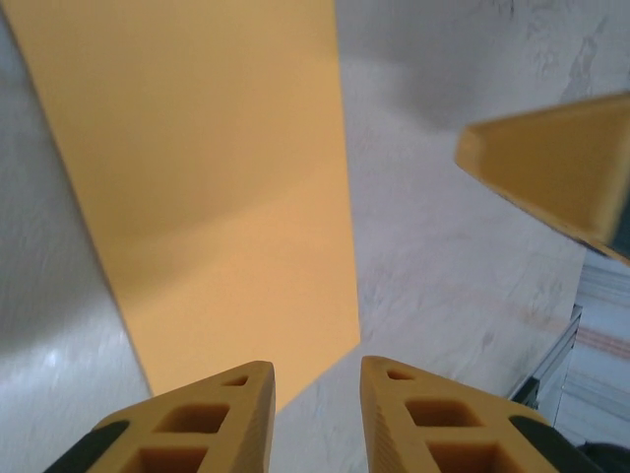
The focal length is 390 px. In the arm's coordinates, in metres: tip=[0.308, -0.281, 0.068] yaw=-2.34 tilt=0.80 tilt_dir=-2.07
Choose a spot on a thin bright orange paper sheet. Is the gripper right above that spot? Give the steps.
Thin bright orange paper sheet: pixel (193, 110)
Spot straight below the gripper: (207, 306)
Gap right in the image ≈ -0.002 m
Gap up in the image ≈ 0.062 m
Image right, in the arm's axes = (cos(yaw), sin(yaw)) = (cos(-2.34), sin(-2.34)) = (-0.696, -0.718)
Image up, in the arm's axes = (-sin(yaw), cos(yaw)) = (0.718, -0.696)
Move = gap right × image right + gap up × image up = -0.002 × (-0.696, -0.718) + 0.062 × (0.718, -0.696) = (0.046, -0.042) m
Target = tip + move = (0.308, -0.281) + (0.046, -0.042) = (0.354, -0.323) m
Distance to move = √(0.046² + (-0.042)²) = 0.062 m
Lined up (within 0.02 m)? 0.062 ≥ 0.02, so no
